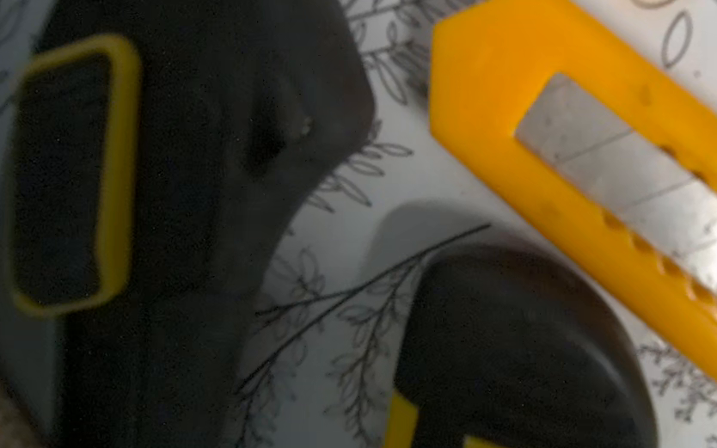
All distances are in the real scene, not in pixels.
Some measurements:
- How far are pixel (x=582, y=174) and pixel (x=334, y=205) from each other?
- About 0.037 meters, straight-line.
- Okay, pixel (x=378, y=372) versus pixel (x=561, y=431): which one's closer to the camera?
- That would be pixel (x=561, y=431).
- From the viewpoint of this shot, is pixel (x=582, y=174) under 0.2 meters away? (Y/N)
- Y
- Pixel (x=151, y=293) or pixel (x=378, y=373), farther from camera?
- Pixel (x=378, y=373) sits farther back.
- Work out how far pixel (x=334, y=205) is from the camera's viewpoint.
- I'd estimate 0.090 meters.
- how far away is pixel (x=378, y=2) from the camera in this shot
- 0.079 meters, roughly.
